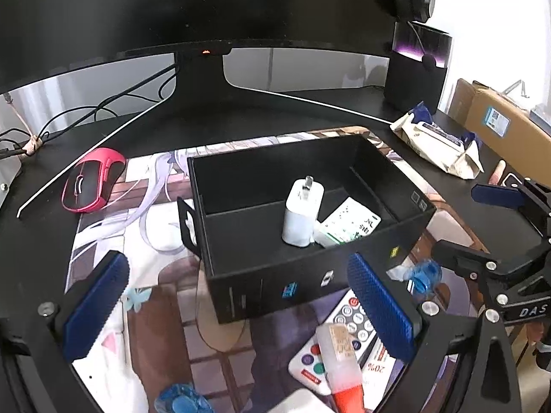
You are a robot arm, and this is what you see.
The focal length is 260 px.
To place a cup beside the pink mouse on the side away from the green-white packet at (348, 223), should it go left or right of the pink mouse in the image? Answer in JSON.
Answer:
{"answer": "left"}
To push the pink mouse away from the green-white packet at (348, 223), which side of the pink mouse does my hand go on, left or right, from the camera's view? Answer in JSON.
Answer:
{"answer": "right"}
If a ripple spread out evenly in all directions from the camera, which object would it pass second, the white remote or the green-white packet at (348, 223)? Answer in JSON.
Answer:
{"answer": "the green-white packet"}
